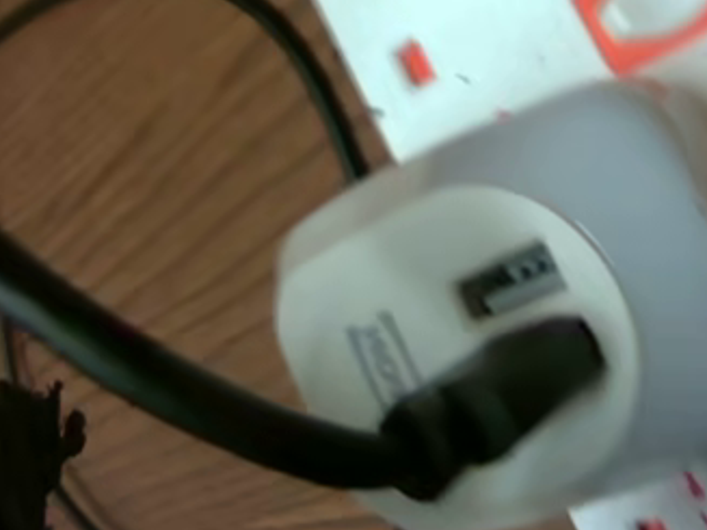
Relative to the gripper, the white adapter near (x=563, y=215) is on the right.
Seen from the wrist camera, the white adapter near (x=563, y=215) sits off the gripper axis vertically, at 3.5cm up.
